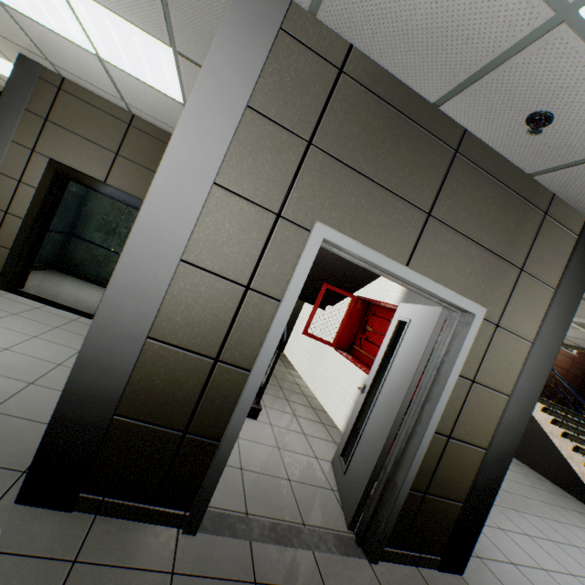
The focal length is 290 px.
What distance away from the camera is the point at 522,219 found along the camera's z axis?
2354mm

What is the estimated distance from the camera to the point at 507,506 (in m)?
4.43

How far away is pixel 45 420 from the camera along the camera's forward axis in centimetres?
231

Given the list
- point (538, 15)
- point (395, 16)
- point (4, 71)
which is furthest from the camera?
point (4, 71)

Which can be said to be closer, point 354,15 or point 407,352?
point 354,15

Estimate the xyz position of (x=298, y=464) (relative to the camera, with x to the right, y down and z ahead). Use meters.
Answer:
(0.06, 1.87, 3.18)

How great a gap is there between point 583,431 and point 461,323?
8.95 m

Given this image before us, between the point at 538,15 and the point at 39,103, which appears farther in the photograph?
the point at 39,103

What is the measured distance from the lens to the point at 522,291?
7.98 ft

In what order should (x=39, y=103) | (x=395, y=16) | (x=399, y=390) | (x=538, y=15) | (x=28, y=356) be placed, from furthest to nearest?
(x=39, y=103) > (x=28, y=356) > (x=399, y=390) > (x=395, y=16) > (x=538, y=15)

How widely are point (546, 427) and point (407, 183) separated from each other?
8766 millimetres

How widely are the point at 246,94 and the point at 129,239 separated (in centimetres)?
107

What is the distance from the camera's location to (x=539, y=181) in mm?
2338

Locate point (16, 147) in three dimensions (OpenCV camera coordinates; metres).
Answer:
(-4.04, -2.12, 4.29)

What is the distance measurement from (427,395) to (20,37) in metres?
6.22

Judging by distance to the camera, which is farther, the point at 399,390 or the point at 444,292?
the point at 399,390

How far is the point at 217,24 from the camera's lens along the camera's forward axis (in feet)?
7.07

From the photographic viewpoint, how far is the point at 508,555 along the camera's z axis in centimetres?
318

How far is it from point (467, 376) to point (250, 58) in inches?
107

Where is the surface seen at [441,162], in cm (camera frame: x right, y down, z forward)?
(107, -94, 211)

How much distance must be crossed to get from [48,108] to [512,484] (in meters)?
10.1

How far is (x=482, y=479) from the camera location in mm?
2510

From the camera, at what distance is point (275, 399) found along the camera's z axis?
15.4 ft
